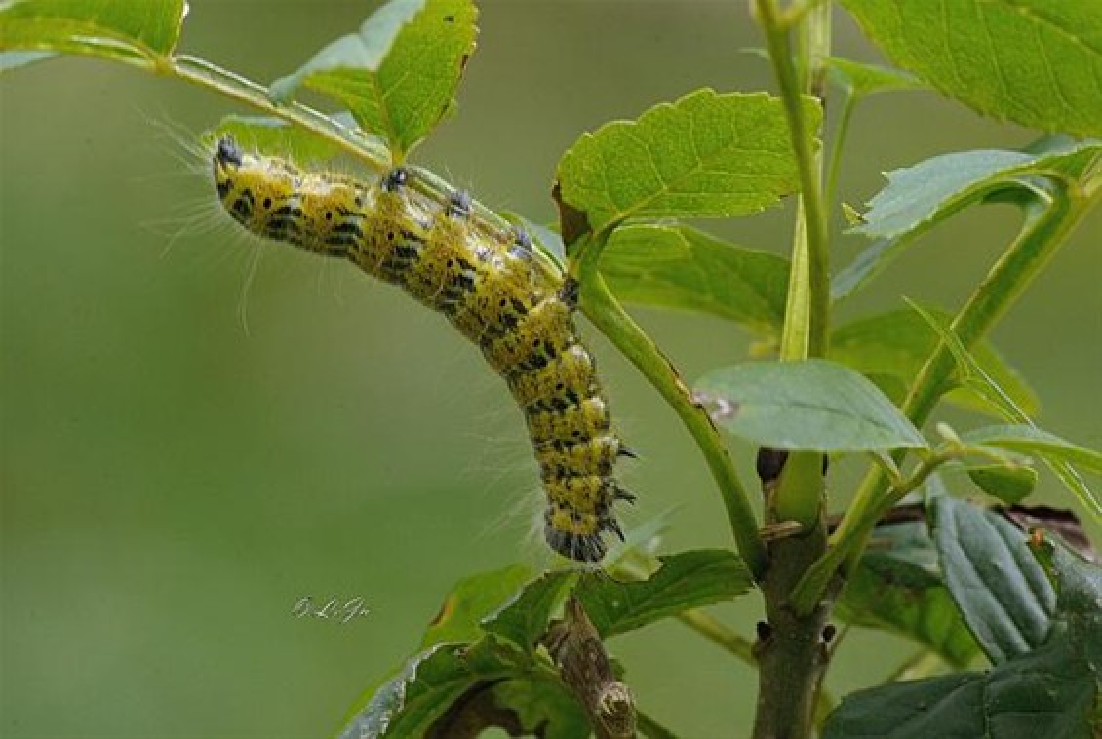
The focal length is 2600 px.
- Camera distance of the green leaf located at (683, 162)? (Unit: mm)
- 248 millimetres or so.
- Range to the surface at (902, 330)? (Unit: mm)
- I'd estimate 314 millimetres.
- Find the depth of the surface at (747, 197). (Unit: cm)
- Looks like 25 centimetres.
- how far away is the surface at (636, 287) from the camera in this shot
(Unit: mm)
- The surface at (636, 287) sits about 309 millimetres away.
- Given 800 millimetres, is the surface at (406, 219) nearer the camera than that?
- Yes.
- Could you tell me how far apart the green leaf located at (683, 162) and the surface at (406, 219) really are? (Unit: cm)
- Close to 7 centimetres.
